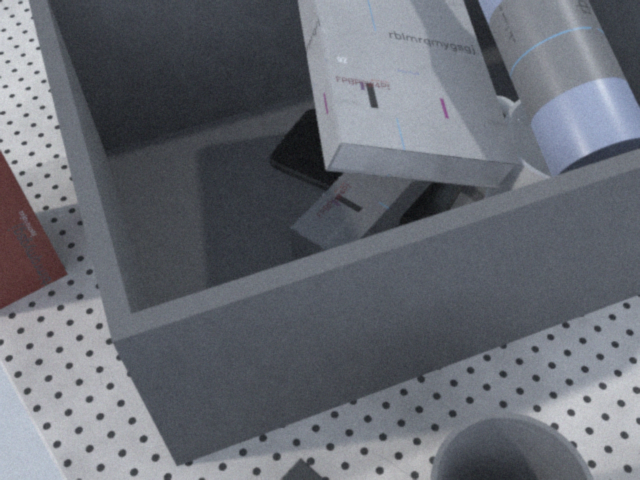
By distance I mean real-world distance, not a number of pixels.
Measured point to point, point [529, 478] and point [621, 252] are 16.0cm apart.
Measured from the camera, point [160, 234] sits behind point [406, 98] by 10.7cm.
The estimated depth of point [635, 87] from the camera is 53.6cm.
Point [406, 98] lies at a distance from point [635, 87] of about 18.4cm.
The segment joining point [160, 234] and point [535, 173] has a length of 28.8cm.
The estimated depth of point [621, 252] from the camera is 47.4cm.
